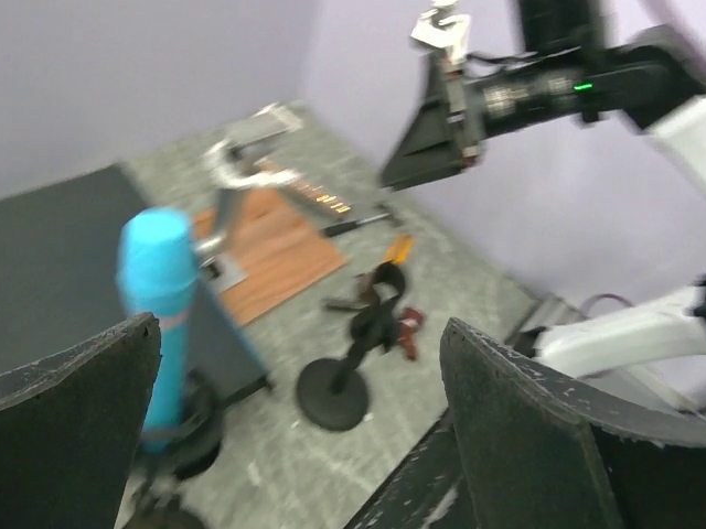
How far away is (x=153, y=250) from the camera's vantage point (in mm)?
267

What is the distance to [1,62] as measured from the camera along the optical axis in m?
0.595

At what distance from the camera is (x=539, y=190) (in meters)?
0.860

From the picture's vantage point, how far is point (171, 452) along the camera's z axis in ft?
1.099

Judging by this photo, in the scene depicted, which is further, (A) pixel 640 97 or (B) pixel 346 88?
(B) pixel 346 88

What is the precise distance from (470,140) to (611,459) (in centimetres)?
40.8

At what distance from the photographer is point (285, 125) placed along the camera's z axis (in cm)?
60.9

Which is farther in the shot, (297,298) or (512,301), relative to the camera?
(512,301)

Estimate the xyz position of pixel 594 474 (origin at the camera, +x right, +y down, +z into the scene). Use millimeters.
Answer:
(33, 29, 68)

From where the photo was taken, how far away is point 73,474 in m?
0.091

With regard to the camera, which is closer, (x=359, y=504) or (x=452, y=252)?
(x=359, y=504)

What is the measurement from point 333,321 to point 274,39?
23.00 inches

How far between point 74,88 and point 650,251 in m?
0.938

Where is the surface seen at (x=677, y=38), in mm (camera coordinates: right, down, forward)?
(266, -186, 407)

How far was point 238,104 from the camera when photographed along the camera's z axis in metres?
0.997

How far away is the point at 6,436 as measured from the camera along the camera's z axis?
0.071 metres

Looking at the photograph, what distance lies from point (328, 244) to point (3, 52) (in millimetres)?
544

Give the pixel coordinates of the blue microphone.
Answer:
(156,310)
